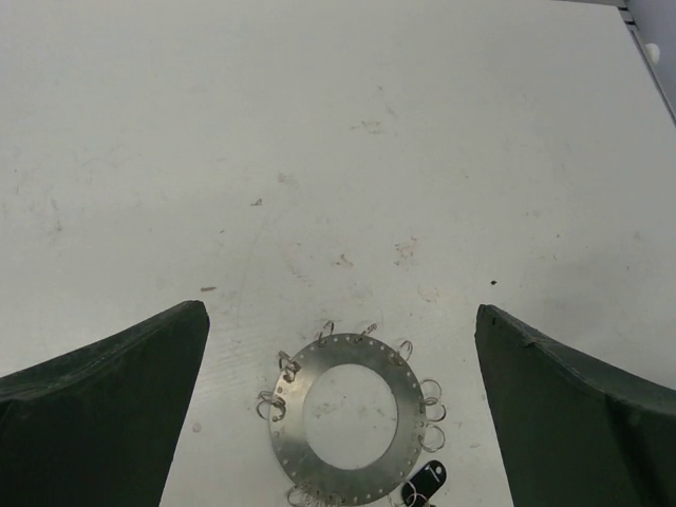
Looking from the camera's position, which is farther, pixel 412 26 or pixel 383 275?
pixel 412 26

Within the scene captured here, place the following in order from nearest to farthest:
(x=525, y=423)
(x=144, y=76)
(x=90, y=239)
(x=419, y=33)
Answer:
(x=525, y=423) < (x=90, y=239) < (x=144, y=76) < (x=419, y=33)

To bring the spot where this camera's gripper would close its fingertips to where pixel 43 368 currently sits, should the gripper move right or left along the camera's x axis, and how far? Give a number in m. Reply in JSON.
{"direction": "left", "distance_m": 0.059}

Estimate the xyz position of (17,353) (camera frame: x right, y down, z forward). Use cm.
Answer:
(-23.1, 7.2, 33.5)

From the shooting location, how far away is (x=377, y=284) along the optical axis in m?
0.438

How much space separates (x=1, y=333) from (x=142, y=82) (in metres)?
0.247

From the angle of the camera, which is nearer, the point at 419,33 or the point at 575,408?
the point at 575,408

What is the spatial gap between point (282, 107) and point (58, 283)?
0.262 meters

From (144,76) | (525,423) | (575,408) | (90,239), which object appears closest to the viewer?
(575,408)

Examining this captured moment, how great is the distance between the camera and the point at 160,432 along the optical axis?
11.7cm

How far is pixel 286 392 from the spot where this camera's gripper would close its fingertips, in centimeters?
25.4

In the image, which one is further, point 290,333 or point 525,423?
point 290,333

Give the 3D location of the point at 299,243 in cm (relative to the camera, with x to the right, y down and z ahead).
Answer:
(-3.5, -0.9, 42.8)

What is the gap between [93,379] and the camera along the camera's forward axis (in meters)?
0.088

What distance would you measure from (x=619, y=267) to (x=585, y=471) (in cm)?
55.6

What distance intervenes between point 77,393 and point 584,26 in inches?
32.69

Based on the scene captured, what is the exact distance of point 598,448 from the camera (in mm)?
71

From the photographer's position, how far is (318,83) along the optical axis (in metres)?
0.498

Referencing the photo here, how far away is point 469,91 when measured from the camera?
564 mm

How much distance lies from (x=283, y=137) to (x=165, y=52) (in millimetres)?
141

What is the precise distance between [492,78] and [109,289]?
508 millimetres

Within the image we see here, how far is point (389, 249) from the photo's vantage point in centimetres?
45.4

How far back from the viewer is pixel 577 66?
2.129 feet

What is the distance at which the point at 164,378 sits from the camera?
118 mm

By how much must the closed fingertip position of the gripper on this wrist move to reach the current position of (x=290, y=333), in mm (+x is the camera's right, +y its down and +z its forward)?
(-41, 50, 249)

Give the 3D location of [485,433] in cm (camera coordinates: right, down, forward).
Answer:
(13.8, 16.9, 42.0)

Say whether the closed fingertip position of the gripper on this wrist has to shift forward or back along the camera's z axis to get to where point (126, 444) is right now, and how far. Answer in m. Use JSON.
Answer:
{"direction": "back", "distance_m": 0.050}
